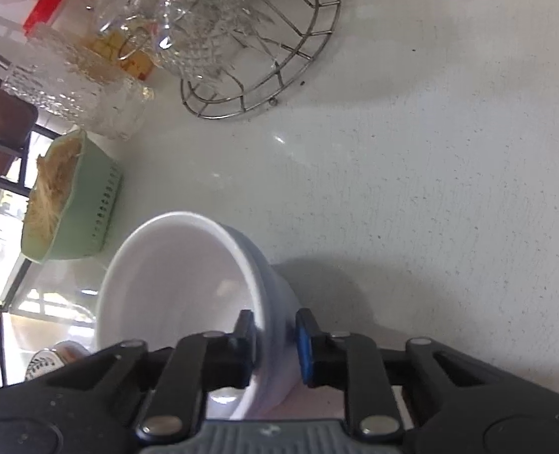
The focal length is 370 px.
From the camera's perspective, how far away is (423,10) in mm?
200

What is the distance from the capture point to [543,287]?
12.8 cm

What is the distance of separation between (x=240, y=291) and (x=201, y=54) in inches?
5.58

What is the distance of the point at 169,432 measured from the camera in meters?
0.053

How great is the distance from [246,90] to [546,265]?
9.12 inches

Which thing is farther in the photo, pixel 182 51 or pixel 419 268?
pixel 182 51

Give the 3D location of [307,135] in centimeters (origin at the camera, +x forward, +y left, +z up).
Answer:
(22.7, -1.8, 5.8)

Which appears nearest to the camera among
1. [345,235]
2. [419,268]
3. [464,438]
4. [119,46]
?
[464,438]

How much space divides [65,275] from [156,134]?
0.677 feet

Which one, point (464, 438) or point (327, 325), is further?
point (327, 325)

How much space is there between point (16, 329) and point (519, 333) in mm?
639

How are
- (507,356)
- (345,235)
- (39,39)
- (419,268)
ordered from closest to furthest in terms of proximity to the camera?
1. (507,356)
2. (419,268)
3. (345,235)
4. (39,39)

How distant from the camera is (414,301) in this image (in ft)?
0.532

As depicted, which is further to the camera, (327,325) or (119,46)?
(119,46)

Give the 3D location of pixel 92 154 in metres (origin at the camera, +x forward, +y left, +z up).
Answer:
(0.307, 0.174, 0.068)

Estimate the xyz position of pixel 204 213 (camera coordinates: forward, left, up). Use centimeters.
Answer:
(26.2, 5.4, 1.0)

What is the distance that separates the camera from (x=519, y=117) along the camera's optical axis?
0.152 m

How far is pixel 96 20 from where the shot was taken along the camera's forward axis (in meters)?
0.174

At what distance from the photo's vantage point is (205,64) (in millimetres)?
208

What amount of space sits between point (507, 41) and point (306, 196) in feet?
0.508

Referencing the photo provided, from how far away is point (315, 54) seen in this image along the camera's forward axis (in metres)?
0.234

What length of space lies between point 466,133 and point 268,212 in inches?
4.93

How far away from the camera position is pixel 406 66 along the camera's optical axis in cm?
19.8
